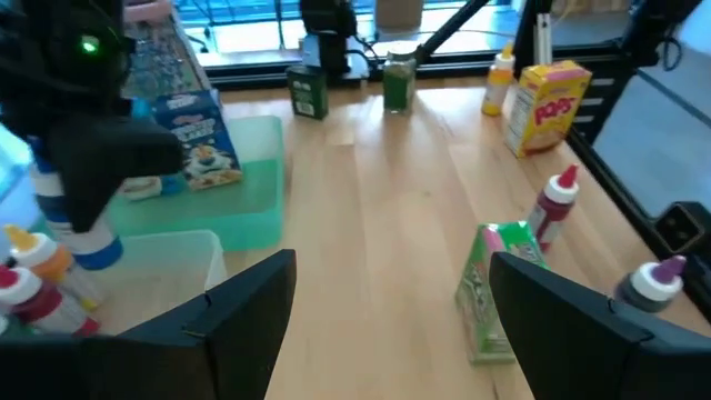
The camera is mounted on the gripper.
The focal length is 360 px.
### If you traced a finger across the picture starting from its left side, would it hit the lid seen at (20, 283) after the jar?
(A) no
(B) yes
(A) no

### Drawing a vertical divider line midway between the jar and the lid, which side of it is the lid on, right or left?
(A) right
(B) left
(B) left

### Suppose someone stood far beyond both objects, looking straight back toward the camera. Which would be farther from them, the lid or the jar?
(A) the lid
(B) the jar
(A) the lid

